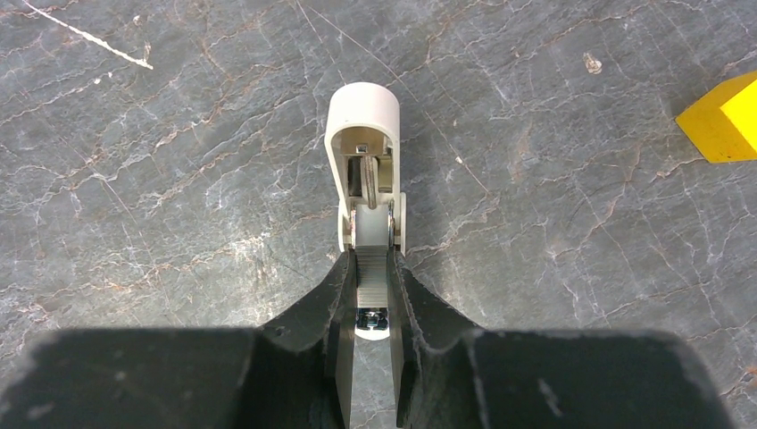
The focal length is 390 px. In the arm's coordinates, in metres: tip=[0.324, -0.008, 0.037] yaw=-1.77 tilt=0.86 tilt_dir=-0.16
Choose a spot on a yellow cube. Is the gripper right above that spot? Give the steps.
Yellow cube: at (724, 121)
Where the gripper would land: (373, 256)
Gap right in the image ≈ 0.133 m
Gap up in the image ≈ 0.052 m
Image right, in the arm's axes = (cos(yaw), sin(yaw)) = (cos(-1.77), sin(-1.77)) = (-0.198, -0.980)
Image up, in the arm's axes = (-sin(yaw), cos(yaw)) = (0.980, -0.198)
Move = gap right × image right + gap up × image up = 0.133 × (-0.198, -0.980) + 0.052 × (0.980, -0.198) = (0.025, -0.141) m
Goal = tip + move = (0.324, -0.008) + (0.025, -0.141) = (0.349, -0.149) m
Distance to move = √(0.025² + (-0.141)²) = 0.143 m
Lined up (within 0.02 m)? 0.143 ≥ 0.02, so no
